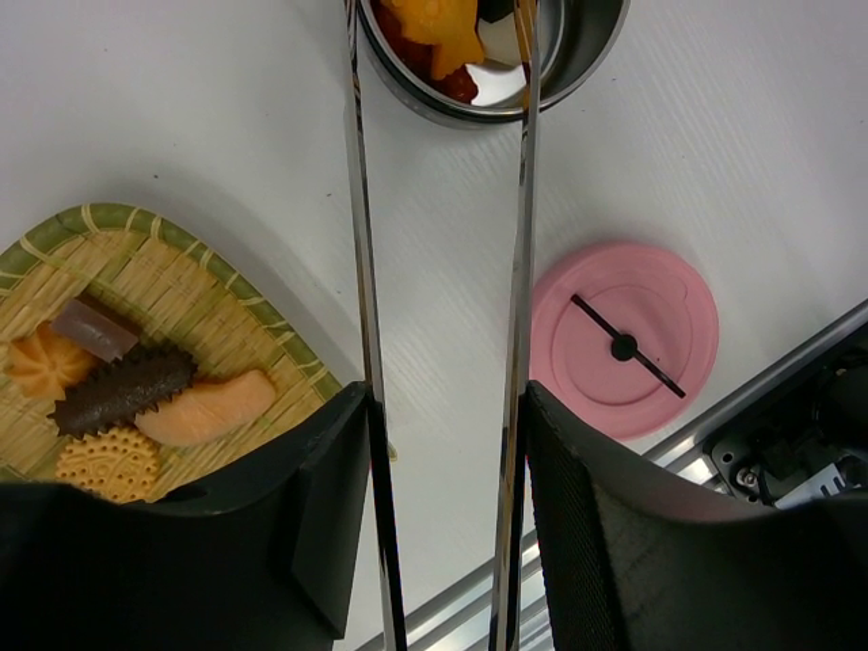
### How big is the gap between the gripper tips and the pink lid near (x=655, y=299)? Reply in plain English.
The straight-line distance between the gripper tips and the pink lid near (x=655, y=299) is 210 mm.

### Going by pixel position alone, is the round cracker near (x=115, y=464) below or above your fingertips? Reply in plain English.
The round cracker near (x=115, y=464) appears below the fingertips in the 2D image.

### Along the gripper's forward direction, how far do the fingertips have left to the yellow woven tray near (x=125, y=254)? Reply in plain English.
The gripper's remaining advance to be level with the yellow woven tray near (x=125, y=254) is 114 mm.

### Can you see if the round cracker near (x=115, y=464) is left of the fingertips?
Yes.

